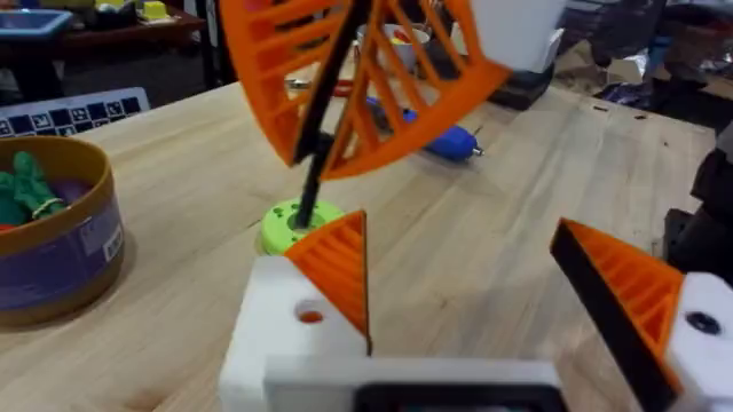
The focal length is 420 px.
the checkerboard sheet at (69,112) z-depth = 136.4 centimeters
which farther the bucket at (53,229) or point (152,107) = point (152,107)
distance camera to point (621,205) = 53.3 centimeters
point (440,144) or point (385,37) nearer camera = point (385,37)
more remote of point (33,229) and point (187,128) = point (187,128)
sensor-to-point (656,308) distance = 13.3 centimeters
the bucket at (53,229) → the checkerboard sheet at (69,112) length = 135.8 centimeters
